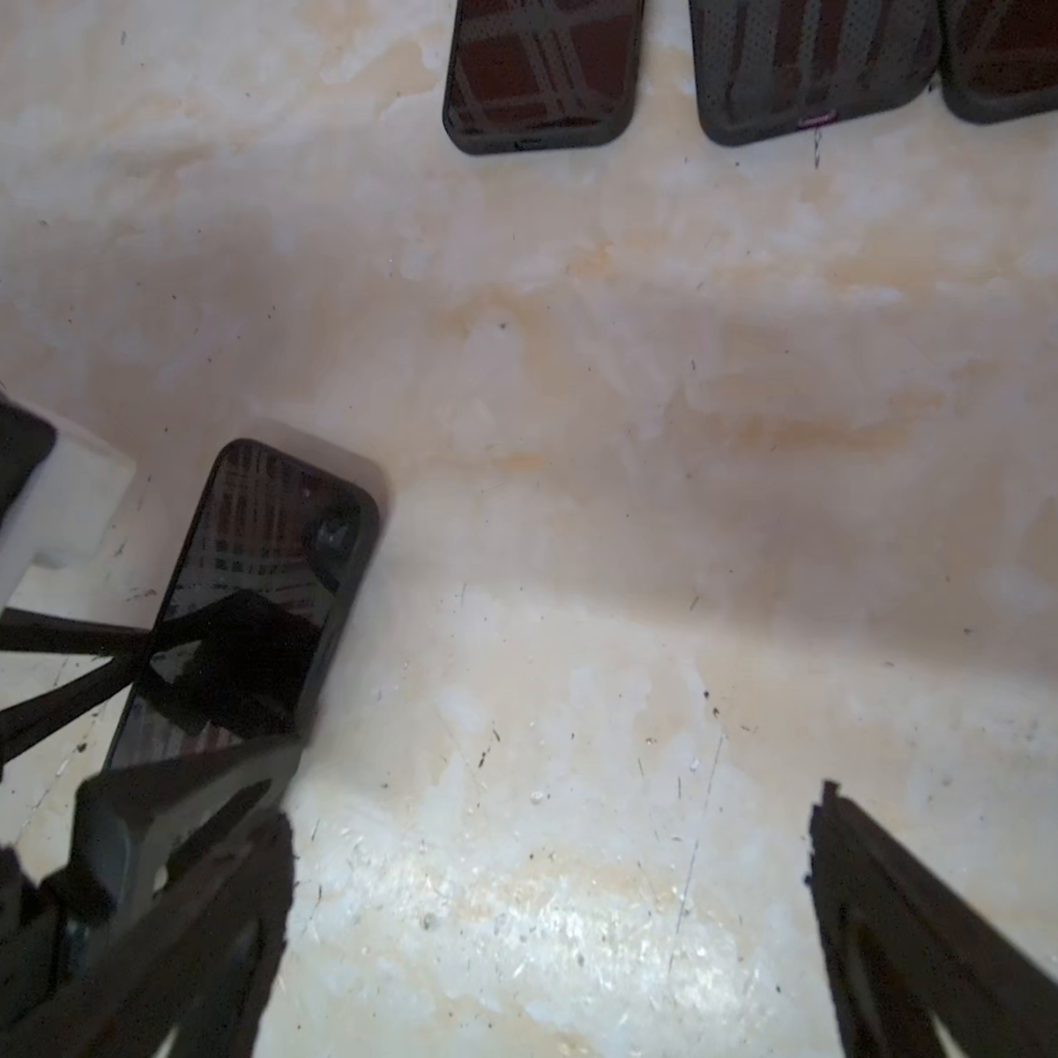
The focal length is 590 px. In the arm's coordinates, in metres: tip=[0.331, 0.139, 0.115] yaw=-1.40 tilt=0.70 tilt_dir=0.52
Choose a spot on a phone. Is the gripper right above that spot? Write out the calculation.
Phone: at (262, 585)
Where the gripper would land: (635, 743)
Gap right in the image ≈ -0.139 m
Gap up in the image ≈ 0.049 m
Image right, in the arm's axes = (cos(yaw), sin(yaw)) = (cos(-1.40), sin(-1.40)) = (0.170, -0.985)
Image up, in the arm's axes = (-sin(yaw), cos(yaw)) = (0.985, 0.170)
Move = gap right × image right + gap up × image up = -0.139 × (0.170, -0.985) + 0.049 × (0.985, 0.170) = (0.025, 0.145) m
Target = tip + move = (0.331, 0.139) + (0.025, 0.145) = (0.356, 0.284) m
Distance to move = √(0.025² + 0.145²) = 0.147 m
Lined up (within 0.02 m)? 0.147 ≥ 0.02, so no
